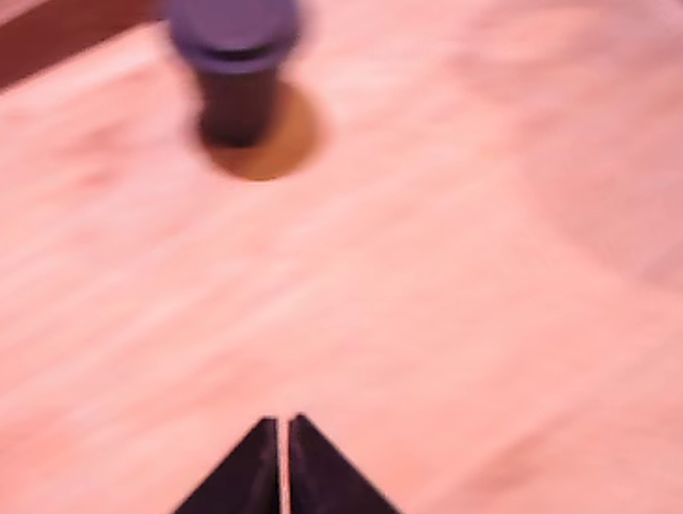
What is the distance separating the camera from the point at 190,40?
0.629ft

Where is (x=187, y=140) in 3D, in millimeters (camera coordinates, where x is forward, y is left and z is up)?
(227, 42, 32)

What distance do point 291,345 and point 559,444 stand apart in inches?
2.50

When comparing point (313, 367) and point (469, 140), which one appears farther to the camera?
point (469, 140)

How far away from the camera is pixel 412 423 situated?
7.59 inches

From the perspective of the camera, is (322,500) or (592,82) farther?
(592,82)

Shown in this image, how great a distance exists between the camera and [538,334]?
0.21 metres

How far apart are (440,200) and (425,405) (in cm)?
5.7

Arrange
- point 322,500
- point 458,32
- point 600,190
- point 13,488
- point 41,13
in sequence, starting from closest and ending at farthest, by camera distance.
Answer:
point 322,500, point 13,488, point 600,190, point 458,32, point 41,13

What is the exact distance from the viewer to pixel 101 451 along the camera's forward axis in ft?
0.60

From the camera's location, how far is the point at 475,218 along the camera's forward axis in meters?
0.22

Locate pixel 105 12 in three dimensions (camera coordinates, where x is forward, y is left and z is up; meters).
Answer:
(0.418, 0.120, 0.125)

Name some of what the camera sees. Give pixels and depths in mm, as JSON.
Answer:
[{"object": "dark capsule", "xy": [233, 43], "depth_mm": 190}]

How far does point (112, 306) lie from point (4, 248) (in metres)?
0.03

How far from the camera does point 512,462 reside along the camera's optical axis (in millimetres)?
190

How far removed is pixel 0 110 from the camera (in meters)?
0.23

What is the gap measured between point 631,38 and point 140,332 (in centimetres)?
16.6

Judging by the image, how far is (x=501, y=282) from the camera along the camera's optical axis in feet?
0.70
